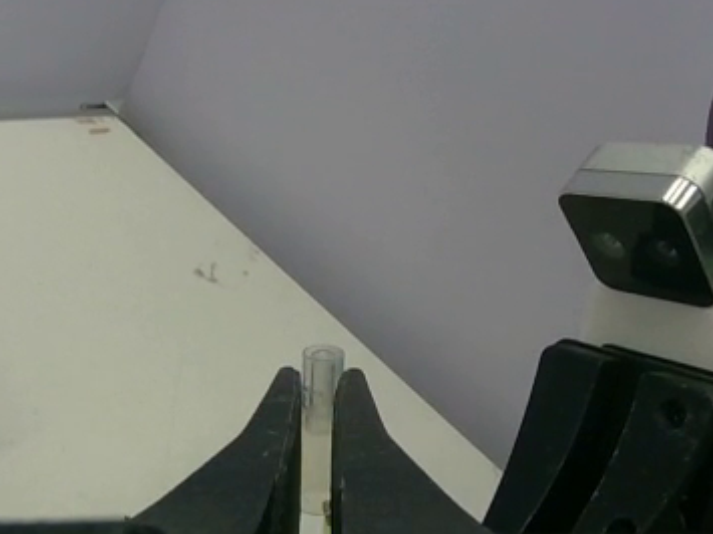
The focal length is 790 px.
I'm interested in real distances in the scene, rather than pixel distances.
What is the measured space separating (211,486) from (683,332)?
166 mm

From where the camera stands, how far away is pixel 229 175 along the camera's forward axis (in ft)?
2.942

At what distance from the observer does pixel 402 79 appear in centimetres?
77.2

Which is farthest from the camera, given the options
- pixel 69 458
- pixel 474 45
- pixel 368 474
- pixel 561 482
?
pixel 474 45

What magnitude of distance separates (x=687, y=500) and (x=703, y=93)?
526mm

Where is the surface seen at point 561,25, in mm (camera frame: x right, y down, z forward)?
(178, -210, 686)

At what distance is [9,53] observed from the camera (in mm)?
787

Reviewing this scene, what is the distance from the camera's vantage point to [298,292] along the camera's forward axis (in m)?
0.805

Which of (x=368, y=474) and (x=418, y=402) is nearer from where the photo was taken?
(x=368, y=474)

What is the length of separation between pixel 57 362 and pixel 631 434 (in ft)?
1.535

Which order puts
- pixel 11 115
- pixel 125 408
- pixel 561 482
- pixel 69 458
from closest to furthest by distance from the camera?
pixel 561 482, pixel 69 458, pixel 125 408, pixel 11 115

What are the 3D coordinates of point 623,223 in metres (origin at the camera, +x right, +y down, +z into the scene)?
(0.073, -0.012, 0.213)

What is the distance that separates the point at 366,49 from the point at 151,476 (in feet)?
1.533

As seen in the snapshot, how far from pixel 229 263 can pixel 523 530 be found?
607 millimetres

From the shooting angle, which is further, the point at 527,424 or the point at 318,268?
the point at 318,268

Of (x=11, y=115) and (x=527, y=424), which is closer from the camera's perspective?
(x=527, y=424)

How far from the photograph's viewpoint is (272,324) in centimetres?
73.6

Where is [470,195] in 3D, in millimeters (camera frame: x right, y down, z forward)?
(110, -68, 754)

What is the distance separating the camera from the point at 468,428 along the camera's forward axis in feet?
2.598

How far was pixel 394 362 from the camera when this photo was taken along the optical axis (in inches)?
32.42

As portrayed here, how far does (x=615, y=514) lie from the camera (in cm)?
19.1

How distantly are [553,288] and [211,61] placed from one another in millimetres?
454

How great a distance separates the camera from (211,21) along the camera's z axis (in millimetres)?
877
